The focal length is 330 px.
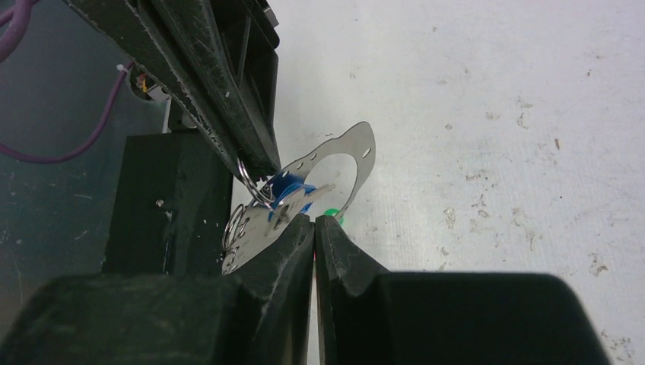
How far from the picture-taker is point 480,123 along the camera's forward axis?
1.170 feet

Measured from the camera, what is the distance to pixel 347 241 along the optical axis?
11.0 cm

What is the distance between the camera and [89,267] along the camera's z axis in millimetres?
351

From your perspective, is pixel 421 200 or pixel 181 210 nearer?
pixel 421 200

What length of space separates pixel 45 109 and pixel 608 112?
675 mm

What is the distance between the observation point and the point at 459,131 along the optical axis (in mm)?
356

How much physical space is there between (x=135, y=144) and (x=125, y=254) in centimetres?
13.0

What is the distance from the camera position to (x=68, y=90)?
1.436ft

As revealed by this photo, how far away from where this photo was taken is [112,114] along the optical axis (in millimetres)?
416

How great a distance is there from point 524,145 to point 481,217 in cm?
9.4

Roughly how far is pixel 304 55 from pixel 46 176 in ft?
1.144

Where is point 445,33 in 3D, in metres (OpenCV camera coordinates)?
(0.153, -0.182, 0.402)

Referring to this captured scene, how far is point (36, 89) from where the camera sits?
445mm

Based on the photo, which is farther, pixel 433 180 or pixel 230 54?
pixel 433 180

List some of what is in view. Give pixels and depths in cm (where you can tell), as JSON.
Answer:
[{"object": "keyring", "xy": [246, 176]}, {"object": "blue-tagged key", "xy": [287, 186], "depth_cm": 14.4}]

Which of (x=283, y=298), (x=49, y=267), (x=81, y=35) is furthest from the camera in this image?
(x=81, y=35)

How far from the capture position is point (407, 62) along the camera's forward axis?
0.393 m

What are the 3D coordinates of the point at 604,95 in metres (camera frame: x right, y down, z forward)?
(0.306, -0.093, 0.351)
